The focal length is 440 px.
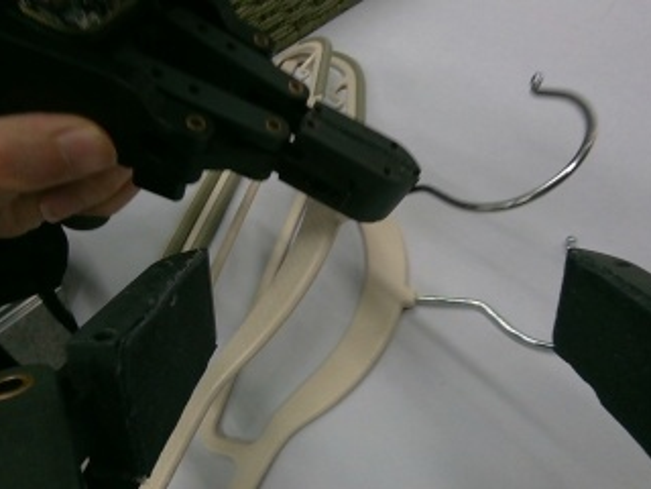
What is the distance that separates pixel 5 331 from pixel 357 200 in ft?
4.542

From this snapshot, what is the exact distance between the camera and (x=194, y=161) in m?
0.125

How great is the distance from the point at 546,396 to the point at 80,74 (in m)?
0.174

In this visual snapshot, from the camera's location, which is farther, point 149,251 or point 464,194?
point 149,251

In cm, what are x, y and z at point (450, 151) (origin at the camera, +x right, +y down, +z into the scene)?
(6.9, -5.1, 24.1)

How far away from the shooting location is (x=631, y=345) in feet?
0.242

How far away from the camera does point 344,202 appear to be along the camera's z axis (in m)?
0.149

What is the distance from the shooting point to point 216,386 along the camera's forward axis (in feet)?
0.605

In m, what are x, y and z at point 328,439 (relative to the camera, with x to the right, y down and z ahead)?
(0.001, 0.072, 0.165)

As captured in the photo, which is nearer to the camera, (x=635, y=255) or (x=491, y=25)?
(x=635, y=255)

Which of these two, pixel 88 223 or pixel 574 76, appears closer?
pixel 88 223

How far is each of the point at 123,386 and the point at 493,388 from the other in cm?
13.6

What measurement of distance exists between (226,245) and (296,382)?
9.2 centimetres

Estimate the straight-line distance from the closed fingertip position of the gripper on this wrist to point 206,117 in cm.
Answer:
6.5

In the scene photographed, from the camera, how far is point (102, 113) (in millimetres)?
119

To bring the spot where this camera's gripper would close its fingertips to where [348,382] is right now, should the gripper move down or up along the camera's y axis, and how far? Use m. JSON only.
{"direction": "down", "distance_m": 0.047}

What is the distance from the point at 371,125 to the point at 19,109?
7.62 inches

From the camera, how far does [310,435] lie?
16.7 cm

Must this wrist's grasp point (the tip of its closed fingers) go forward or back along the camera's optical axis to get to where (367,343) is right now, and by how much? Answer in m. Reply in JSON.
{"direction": "forward", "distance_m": 0.068}

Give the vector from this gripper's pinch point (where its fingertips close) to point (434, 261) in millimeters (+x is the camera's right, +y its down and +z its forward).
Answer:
(36, 1, 88)

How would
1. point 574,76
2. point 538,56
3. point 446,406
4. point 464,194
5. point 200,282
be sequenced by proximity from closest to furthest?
1. point 200,282
2. point 446,406
3. point 464,194
4. point 574,76
5. point 538,56

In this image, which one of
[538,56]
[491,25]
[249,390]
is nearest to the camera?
[249,390]

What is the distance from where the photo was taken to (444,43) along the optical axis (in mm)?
307

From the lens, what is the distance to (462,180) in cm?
22.6

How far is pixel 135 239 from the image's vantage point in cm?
26.9

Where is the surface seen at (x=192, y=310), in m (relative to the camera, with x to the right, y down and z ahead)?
(-0.026, 0.013, 0.088)

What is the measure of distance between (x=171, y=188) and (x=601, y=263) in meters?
0.111
